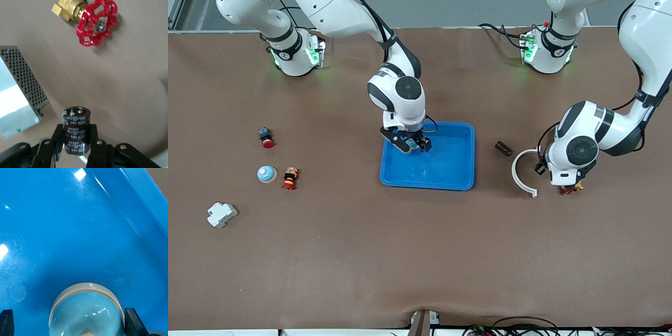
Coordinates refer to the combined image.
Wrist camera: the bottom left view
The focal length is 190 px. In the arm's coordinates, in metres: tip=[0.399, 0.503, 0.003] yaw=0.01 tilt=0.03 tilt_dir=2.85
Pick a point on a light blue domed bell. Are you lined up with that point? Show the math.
Light blue domed bell: at (87, 323)
Spot straight below the gripper: (68, 312)
Gap right in the picture ≈ 0.016 m
Gap up in the picture ≈ 0.005 m (measured in the arm's xy plane; from this camera angle, the point appears below the landing spot)
Picture right, in the arm's axes = (cos(yaw), sin(yaw)) = (cos(0.01), sin(0.01)) = (1.000, 0.010)
Picture up, in the arm's axes = (-sin(yaw), cos(yaw)) = (-0.010, 1.000)
Move = gap right × picture right + gap up × picture up = 0.016 × (1.000, 0.010) + 0.005 × (-0.010, 1.000) = (0.016, 0.005) m
Target = tip + move = (0.399, 0.503) + (0.016, 0.005) = (0.415, 0.508) m
Distance to move = √(0.016² + 0.005²) = 0.017 m
Lined up (within 0.02 m)? 0.017 < 0.02, so yes
